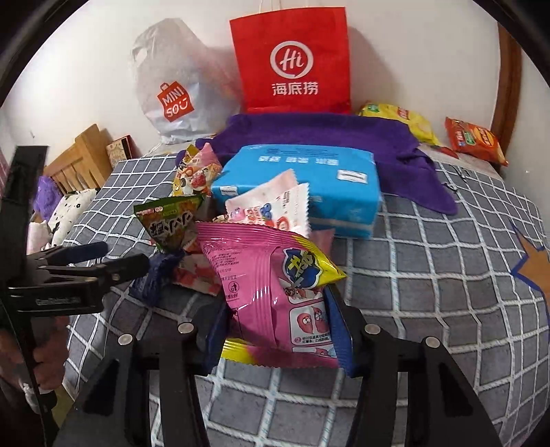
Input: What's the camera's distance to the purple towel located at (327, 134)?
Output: 360 millimetres
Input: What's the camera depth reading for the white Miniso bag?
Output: 340 millimetres
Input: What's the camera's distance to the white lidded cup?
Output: I'd need a view that shows the white lidded cup, and this one doesn't.
